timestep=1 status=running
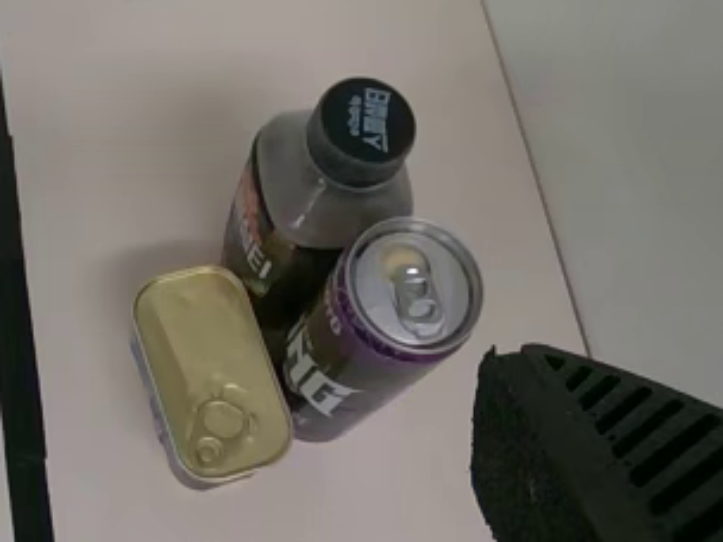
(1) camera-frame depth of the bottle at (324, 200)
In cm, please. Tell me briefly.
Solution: It's 37.8 centimetres away.
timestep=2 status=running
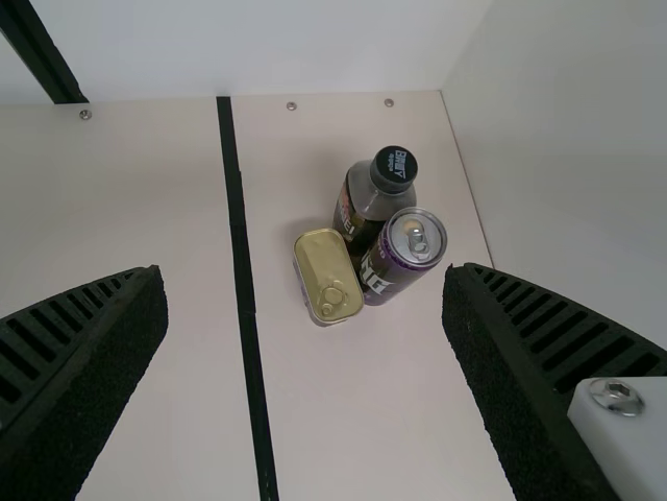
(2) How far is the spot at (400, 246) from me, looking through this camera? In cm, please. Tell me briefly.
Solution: Depth: 34.7 centimetres.
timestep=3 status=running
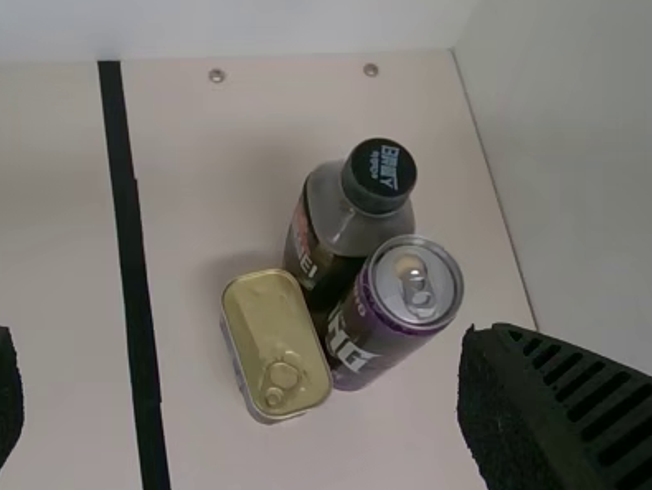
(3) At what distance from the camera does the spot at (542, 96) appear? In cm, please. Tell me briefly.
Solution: 51.7 centimetres or so.
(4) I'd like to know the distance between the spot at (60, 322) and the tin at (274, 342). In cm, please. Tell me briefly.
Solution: It's about 15.7 centimetres.
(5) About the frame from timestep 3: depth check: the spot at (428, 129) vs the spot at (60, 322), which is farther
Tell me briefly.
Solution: The spot at (428, 129) is further.
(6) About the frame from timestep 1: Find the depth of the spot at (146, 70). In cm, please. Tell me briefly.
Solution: Maybe 53.3 centimetres.
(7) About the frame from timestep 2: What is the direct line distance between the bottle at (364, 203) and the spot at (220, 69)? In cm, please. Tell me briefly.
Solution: 26.9 centimetres
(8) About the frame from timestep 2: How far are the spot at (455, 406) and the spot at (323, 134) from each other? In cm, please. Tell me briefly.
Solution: Straight line: 37.5 centimetres.
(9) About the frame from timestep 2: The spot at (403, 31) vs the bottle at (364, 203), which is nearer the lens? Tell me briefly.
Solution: The bottle at (364, 203) is closest.
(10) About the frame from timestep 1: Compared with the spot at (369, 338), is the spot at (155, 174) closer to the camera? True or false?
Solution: False.
